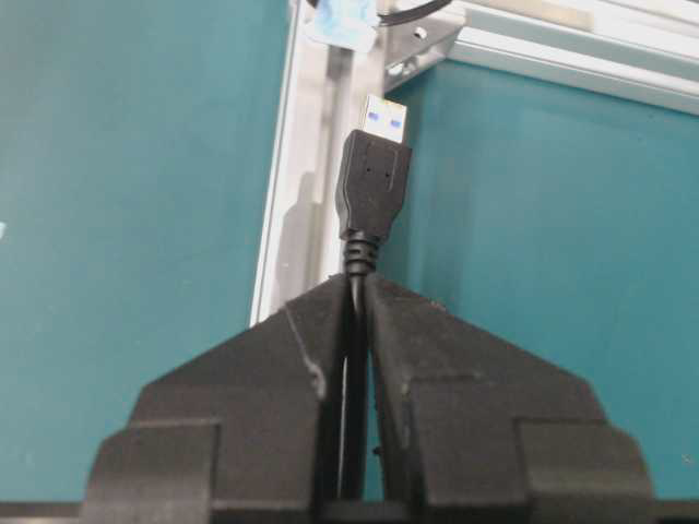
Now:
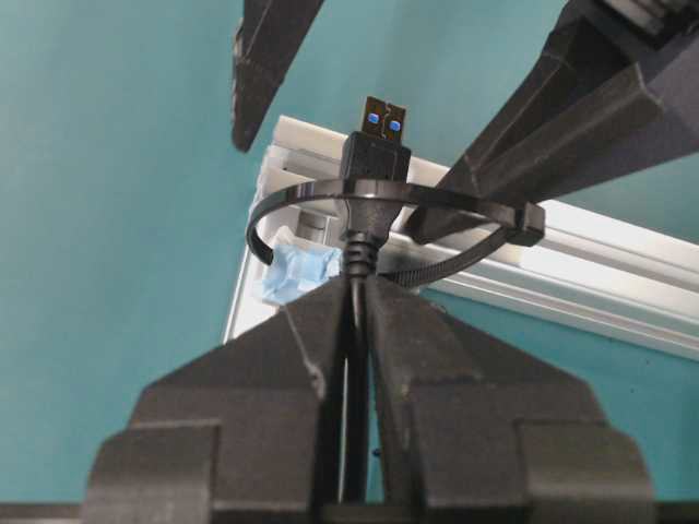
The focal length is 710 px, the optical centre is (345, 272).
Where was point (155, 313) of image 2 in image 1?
[221, 82]
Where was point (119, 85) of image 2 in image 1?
out of view
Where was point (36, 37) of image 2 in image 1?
out of view
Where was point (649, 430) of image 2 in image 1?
[652, 169]
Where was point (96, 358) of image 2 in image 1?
[178, 116]
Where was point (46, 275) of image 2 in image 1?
[128, 55]
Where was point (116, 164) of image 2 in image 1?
out of view
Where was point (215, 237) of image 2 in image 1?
[263, 23]
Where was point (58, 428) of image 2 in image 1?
[155, 167]
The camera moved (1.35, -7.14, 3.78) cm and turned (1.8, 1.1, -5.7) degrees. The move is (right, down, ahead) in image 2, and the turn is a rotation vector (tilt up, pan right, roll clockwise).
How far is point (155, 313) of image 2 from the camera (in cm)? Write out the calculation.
Match in image 1: (221, 82)
Lens distortion: small
Without the rotation = (221, 82) rotated by (-1.8, -1.1, 5.7) degrees = (226, 93)
Parallax in y = 93 − 313 = -220 px
Pixels from centre = 93 − 272 = -179 px
Depth = (focal length × move down − pixels from centre × move ahead) / parallax = (710 × (-7.14) − (-179) × 3.78) / (-220) = (-5069.4 − (-676.62)) / (-220) = -4392.78 / (-220) = 20.0 cm
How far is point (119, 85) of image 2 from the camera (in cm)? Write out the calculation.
Match in image 1: out of view, so can't triangulate
Depth by eye ≈ 22.1 cm
